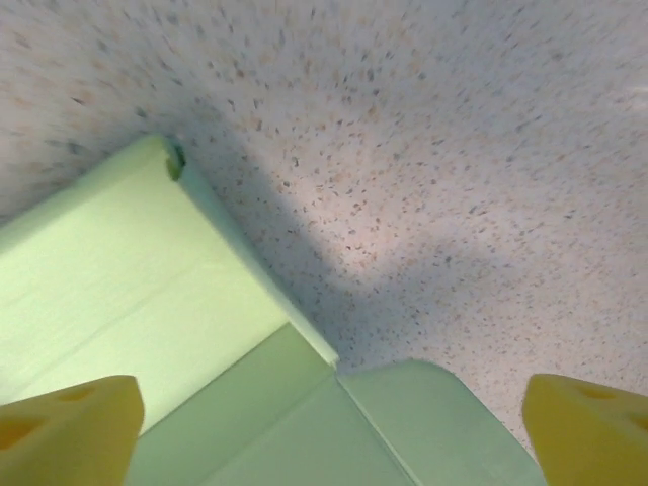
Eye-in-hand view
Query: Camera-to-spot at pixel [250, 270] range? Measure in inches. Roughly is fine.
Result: ~7 in
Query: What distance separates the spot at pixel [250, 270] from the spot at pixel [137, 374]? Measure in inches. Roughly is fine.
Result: ~3 in
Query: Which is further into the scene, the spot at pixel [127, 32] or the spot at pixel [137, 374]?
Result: the spot at pixel [137, 374]
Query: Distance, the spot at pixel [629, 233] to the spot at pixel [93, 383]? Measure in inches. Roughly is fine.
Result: ~14 in
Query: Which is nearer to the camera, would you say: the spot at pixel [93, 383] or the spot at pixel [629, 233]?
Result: the spot at pixel [93, 383]
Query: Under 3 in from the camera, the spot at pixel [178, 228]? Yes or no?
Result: no
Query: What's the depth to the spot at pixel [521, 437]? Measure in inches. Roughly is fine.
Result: ~13 in
